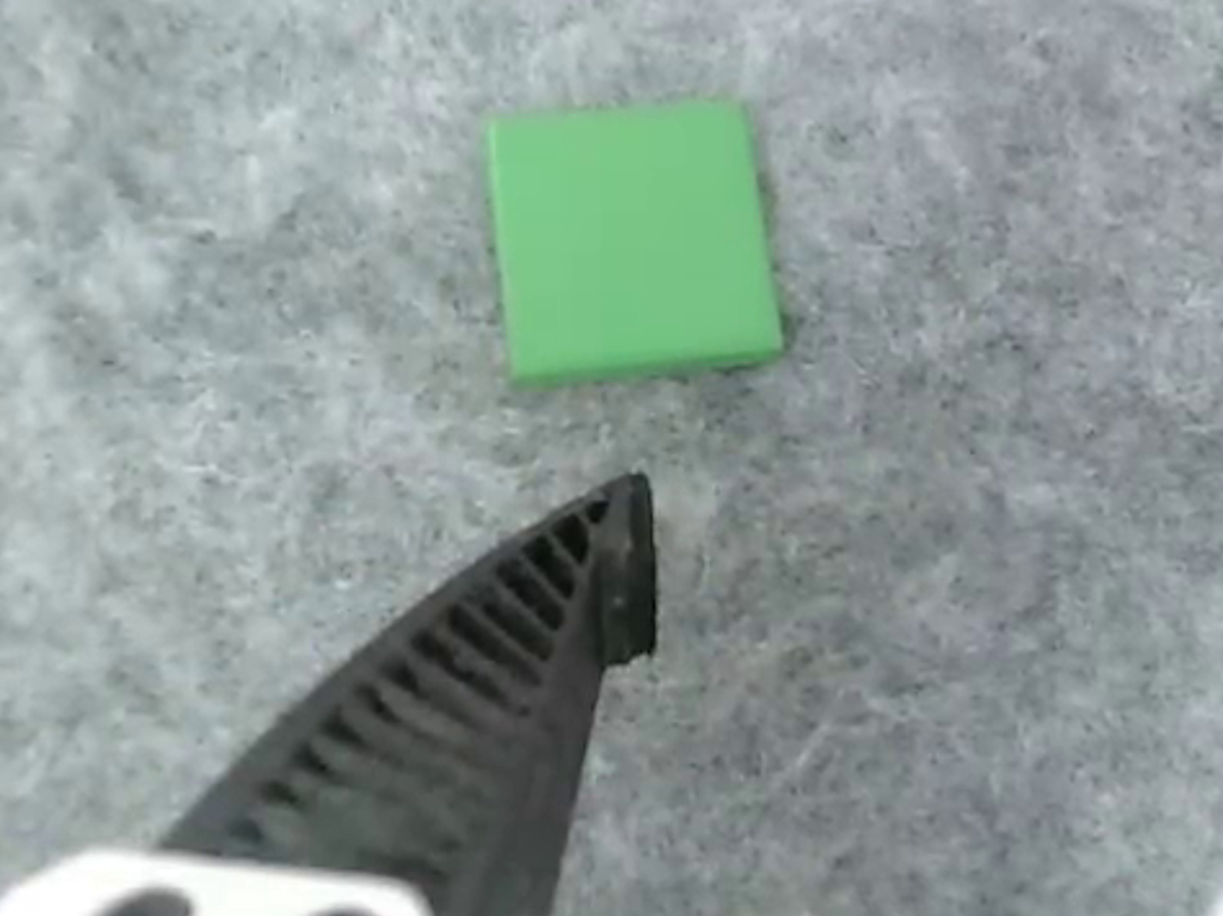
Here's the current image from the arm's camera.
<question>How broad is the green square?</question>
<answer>about 3.7 centimeters</answer>
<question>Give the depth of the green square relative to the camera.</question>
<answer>about 15.6 centimeters</answer>
